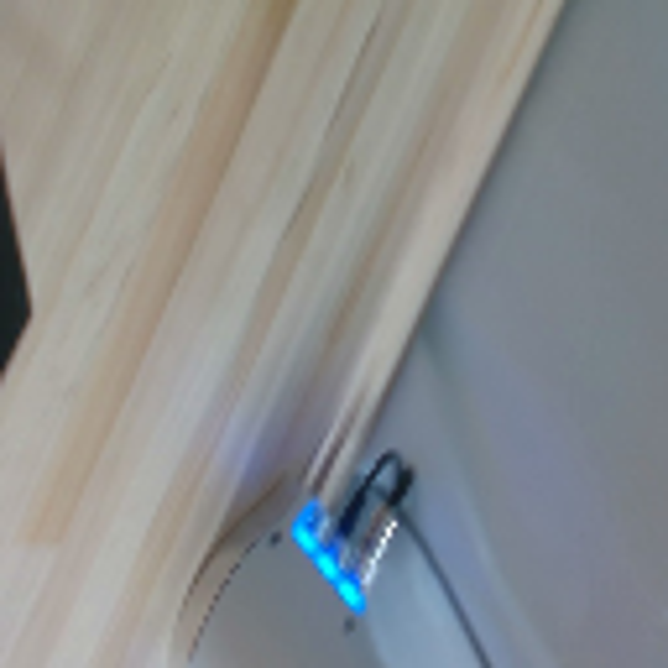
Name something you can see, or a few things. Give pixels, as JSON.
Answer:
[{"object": "small blue glow", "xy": [326, 540]}]

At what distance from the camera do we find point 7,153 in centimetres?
25.6
